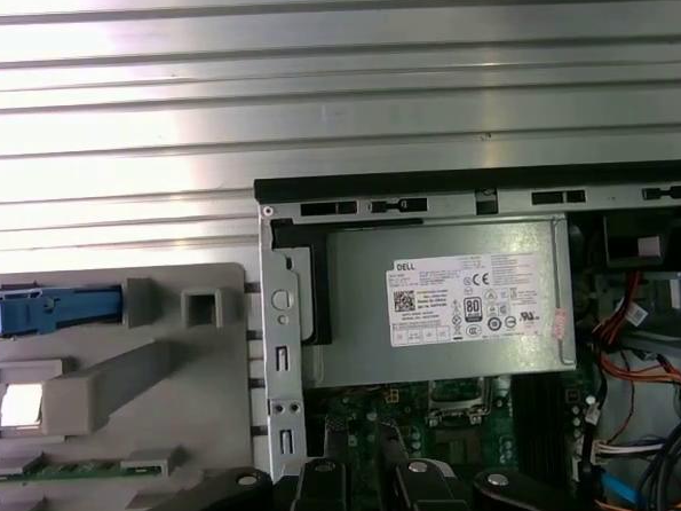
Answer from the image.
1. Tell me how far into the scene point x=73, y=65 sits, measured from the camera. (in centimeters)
Around 37.9 centimeters.
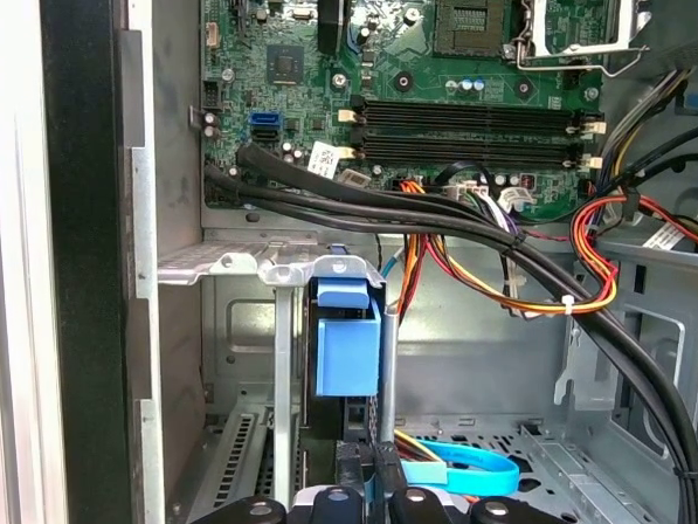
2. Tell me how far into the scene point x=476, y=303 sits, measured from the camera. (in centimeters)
Around 32.2 centimeters.
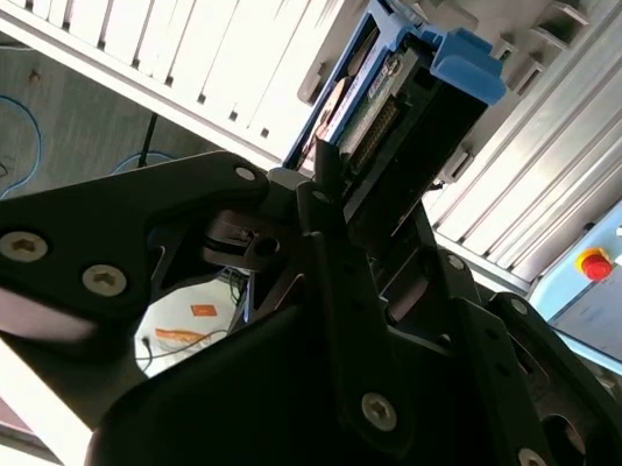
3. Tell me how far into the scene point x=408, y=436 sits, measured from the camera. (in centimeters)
Around 6.5 centimeters.
